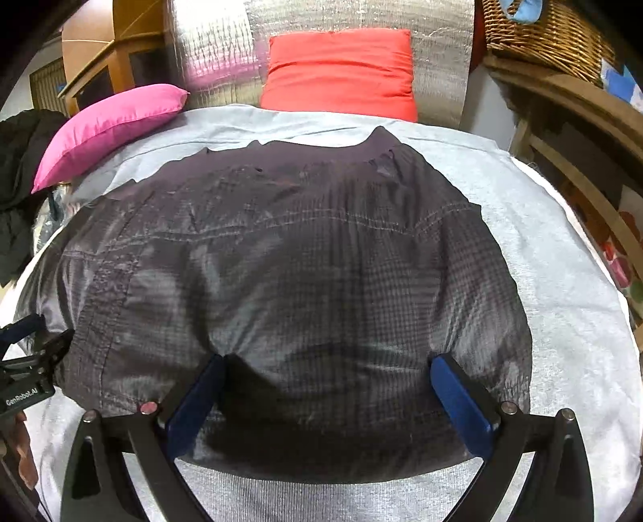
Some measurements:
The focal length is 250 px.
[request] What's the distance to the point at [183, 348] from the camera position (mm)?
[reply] 104 millimetres.
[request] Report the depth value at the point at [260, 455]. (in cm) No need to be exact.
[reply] 8 centimetres.
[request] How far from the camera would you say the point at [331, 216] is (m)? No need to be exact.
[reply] 0.15 metres.
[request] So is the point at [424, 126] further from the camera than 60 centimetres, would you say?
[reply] Nope.
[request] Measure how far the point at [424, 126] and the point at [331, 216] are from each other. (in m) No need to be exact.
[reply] 0.43 metres.
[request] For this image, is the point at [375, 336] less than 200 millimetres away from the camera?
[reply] Yep.
